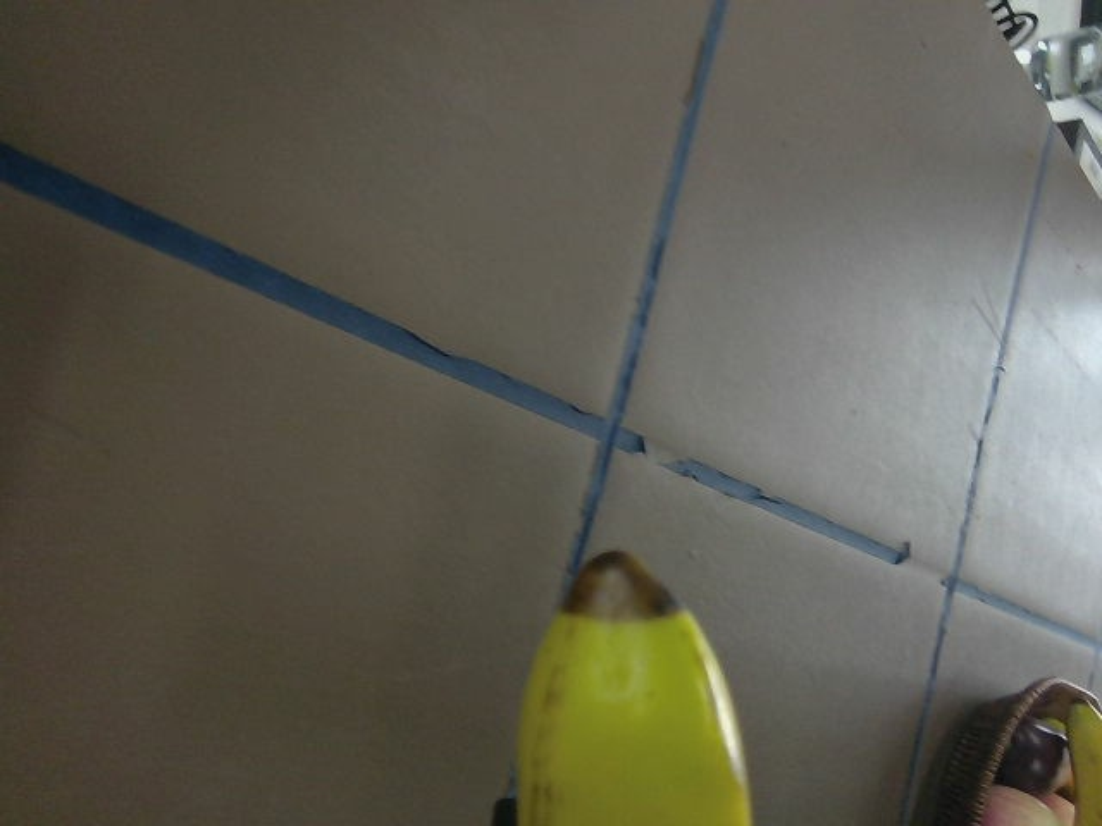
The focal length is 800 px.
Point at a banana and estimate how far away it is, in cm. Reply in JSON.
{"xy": [629, 727], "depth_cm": 14.8}
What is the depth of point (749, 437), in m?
0.444
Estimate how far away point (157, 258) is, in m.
0.246
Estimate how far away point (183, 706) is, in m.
0.263
